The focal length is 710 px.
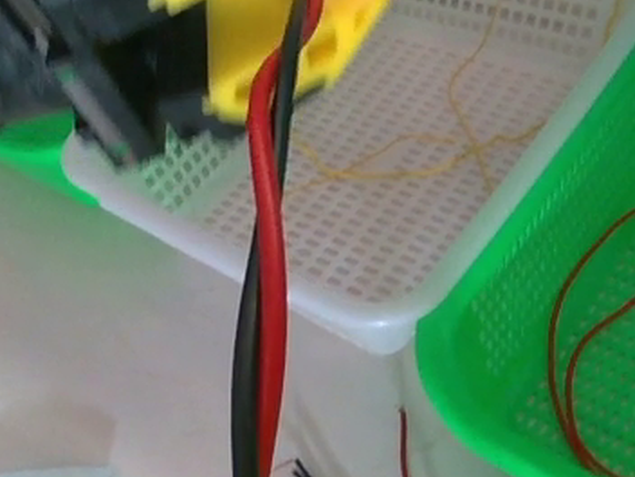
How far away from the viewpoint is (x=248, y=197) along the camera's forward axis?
0.526 m

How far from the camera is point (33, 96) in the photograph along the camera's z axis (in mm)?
189

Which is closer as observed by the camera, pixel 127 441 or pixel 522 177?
pixel 522 177

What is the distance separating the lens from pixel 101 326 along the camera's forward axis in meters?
0.479

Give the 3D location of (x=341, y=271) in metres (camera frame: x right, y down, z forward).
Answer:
(0.015, 0.022, 0.469)

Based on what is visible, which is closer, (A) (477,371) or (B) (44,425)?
(A) (477,371)

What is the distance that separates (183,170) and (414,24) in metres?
0.237

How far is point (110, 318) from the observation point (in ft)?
1.580

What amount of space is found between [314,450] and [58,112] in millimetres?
264

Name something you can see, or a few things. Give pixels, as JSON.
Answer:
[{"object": "green basket", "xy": [515, 409]}, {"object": "white basket", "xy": [370, 302]}]

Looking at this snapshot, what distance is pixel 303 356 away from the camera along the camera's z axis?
1.439 feet

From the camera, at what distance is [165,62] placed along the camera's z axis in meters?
0.207

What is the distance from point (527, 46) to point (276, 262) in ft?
1.705

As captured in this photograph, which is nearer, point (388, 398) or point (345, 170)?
point (388, 398)

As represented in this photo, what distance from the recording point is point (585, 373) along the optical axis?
402 mm

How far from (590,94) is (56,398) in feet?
1.197

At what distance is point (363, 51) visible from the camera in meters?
0.610

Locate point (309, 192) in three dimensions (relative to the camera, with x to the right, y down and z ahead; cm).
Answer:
(-0.7, -3.2, 51.9)
